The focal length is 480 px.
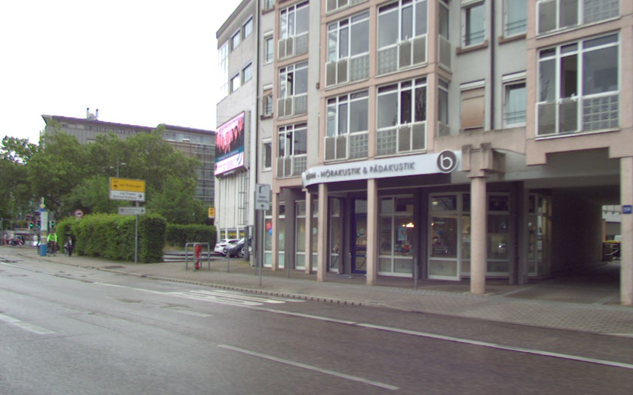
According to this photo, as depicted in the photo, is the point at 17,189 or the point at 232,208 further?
the point at 17,189

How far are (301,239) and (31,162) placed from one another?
52.6m

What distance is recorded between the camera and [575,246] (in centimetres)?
2246

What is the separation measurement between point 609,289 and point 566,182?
12.1ft

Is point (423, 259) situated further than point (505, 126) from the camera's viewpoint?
Yes

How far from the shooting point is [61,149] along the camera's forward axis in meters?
69.0

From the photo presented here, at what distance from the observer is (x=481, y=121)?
1576cm

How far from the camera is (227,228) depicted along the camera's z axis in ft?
174

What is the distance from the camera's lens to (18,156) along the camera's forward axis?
69.5 metres

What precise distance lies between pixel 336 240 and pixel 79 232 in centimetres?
2289

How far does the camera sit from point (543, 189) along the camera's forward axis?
54.2ft

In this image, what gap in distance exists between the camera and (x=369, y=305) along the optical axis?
1275cm

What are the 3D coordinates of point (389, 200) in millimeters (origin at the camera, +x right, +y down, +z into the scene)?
(3077, 122, 20557)

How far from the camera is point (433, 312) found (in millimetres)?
11886

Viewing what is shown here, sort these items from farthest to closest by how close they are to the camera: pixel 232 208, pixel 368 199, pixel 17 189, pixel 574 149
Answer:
pixel 17 189 → pixel 232 208 → pixel 368 199 → pixel 574 149

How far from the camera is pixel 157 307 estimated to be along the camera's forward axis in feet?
38.5

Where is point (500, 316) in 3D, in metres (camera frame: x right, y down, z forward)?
(4.23, 2.66, 11.10)

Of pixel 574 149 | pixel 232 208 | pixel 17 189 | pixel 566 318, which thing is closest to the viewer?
pixel 566 318

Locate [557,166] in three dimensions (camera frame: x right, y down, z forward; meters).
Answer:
(6.98, -0.85, 14.20)

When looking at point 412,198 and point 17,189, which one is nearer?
point 412,198

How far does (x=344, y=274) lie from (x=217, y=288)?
6346 millimetres

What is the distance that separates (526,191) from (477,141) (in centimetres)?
388

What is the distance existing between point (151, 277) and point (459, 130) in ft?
48.8
